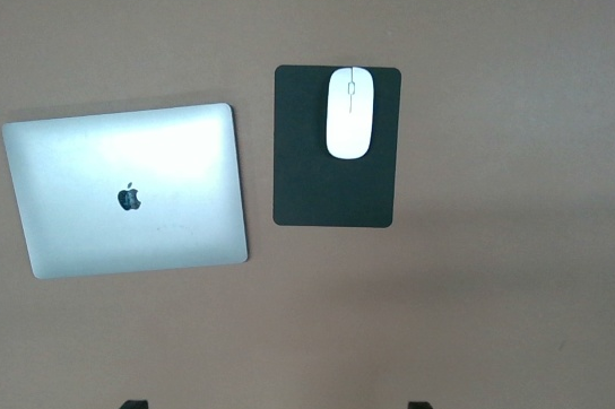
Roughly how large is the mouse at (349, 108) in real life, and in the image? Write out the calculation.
Actual span: about 11.3 cm
Opposite edges: (347, 159), (351, 67)
Apparent span = sqrt((351 - 347)^2 + (159 - 67)^2) = 92 px
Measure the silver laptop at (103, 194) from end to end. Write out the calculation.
Actual span: about 30.8 cm
Opposite edges: (18, 202), (238, 182)
Apparent span = sqrt((238 - 18)^2 + (202 - 182)^2) = 221 px
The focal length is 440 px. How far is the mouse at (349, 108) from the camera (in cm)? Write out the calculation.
Distance from the camera = focal length * actual span / apparent span = 440 * 11.3 / 92 = 54.0 cm
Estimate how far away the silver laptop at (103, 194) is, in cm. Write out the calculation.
Distance from the camera = focal length * actual span / apparent span = 440 * 30.8 / 221 = 61.3 cm
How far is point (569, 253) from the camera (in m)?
0.619
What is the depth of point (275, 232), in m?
0.612
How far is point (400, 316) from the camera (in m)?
0.638
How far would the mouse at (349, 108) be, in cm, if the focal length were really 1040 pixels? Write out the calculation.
Distance from the camera = focal length * actual span / apparent span = 1040 * 11.3 / 92 = 127.7 cm
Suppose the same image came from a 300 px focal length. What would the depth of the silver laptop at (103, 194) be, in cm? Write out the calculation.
Distance from the camera = focal length * actual span / apparent span = 300 * 30.8 / 221 = 41.8 cm
